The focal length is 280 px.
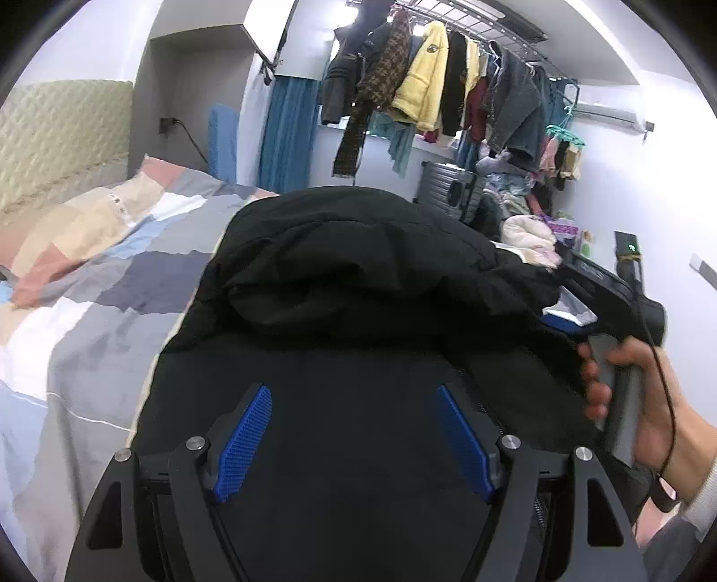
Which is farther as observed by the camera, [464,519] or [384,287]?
[384,287]

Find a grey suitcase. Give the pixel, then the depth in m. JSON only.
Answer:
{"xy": [448, 188], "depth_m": 1.835}

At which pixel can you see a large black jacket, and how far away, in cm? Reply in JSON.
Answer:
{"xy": [359, 278], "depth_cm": 26.1}

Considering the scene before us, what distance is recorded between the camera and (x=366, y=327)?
0.912ft

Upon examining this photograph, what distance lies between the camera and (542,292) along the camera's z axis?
0.257 metres

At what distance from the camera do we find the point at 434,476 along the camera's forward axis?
0.542 ft

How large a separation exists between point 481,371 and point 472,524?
0.574 feet

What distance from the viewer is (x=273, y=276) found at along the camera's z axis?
254 mm

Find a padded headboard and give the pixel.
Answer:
(58, 134)

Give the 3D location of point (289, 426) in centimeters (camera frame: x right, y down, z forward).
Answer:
(-5.0, 8.9, 19.5)

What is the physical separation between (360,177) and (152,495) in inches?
96.05

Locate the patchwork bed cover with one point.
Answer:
(90,278)

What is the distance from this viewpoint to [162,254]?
424 mm

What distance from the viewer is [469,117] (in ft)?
4.525

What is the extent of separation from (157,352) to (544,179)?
250.3 cm

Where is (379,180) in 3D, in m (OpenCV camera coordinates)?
(0.211, -1.145, 2.213)

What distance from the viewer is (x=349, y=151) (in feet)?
4.336

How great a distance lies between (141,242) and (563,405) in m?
0.783

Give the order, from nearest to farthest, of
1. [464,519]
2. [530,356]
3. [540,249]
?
[464,519] → [530,356] → [540,249]

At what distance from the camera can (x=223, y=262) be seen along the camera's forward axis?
0.818 ft
